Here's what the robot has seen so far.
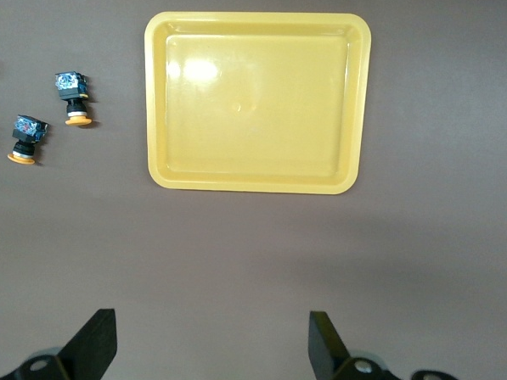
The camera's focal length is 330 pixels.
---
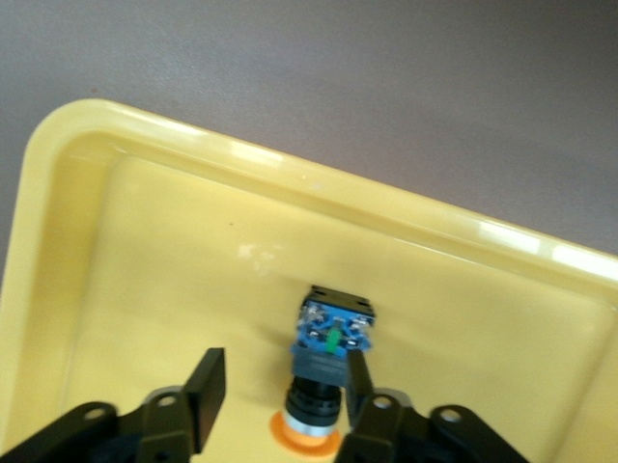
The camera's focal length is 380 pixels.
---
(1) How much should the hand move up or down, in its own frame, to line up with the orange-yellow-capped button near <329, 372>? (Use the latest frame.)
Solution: Moving 0.8 cm down aligns it.
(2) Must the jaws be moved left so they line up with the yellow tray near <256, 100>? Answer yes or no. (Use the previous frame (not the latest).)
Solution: No
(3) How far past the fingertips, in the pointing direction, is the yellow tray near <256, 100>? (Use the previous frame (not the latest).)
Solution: About 38.3 cm along the axis.
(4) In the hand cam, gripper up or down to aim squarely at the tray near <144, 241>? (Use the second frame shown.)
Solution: Up, in its own frame.
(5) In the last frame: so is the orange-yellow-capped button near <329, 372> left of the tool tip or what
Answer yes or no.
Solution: No
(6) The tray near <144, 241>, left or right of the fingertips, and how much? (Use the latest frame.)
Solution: Roughly 7.9 cm to the left for the tray near <144, 241>.
